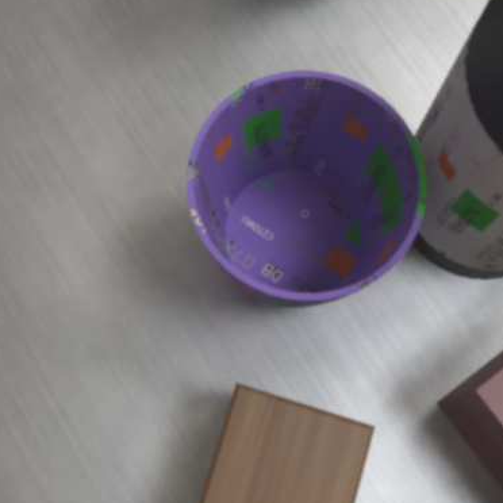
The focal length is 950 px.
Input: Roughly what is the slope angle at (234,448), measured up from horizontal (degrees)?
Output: 0
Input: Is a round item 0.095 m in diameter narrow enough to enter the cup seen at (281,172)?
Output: no
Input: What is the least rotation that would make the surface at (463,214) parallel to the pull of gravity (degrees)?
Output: 0
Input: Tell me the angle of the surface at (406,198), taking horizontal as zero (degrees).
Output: 84
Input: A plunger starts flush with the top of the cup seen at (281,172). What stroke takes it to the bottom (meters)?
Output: 0.061
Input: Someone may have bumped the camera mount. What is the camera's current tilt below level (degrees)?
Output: 77
